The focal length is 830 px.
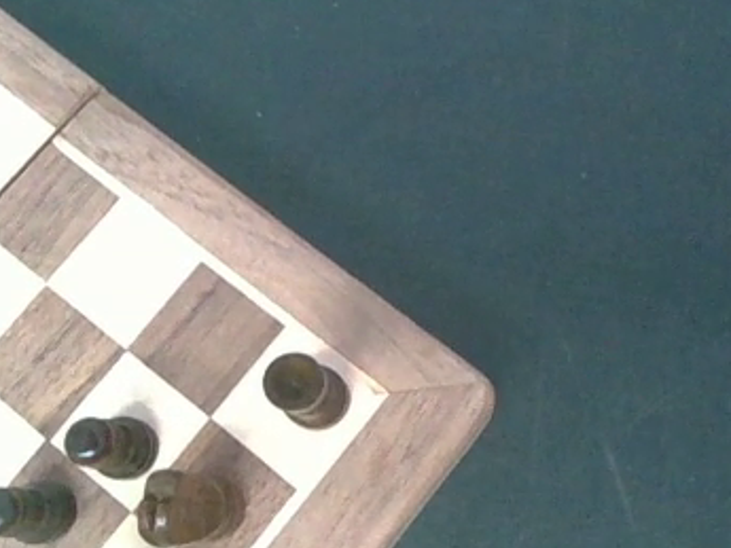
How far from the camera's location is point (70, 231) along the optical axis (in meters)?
0.236

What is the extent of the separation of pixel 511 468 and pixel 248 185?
11.7 cm

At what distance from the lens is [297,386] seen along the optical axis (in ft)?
0.607

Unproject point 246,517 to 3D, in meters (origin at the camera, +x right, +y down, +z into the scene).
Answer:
(-0.030, 0.061, 0.208)

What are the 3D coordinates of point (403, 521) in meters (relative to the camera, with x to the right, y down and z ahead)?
(0.010, 0.062, 0.205)

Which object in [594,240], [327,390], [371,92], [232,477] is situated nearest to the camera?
[327,390]

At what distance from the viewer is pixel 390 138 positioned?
26.1 cm

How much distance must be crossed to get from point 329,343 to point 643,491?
0.096 metres

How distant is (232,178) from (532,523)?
137 millimetres

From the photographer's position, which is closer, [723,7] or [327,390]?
[327,390]

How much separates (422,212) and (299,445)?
82 mm

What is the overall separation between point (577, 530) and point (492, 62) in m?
0.146

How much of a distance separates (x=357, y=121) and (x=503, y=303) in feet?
0.243

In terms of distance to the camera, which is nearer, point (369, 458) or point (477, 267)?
point (369, 458)

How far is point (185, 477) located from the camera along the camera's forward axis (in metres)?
0.182

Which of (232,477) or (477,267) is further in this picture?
(477,267)

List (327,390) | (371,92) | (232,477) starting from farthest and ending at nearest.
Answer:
(371,92) → (232,477) → (327,390)

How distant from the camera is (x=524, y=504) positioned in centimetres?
22.4

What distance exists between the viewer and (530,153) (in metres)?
0.254

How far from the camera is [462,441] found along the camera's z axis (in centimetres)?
20.8

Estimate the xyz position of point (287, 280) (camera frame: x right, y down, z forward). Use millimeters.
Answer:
(-20, 2, 225)

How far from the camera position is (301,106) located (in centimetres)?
26.8

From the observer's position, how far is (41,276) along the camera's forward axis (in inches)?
9.19
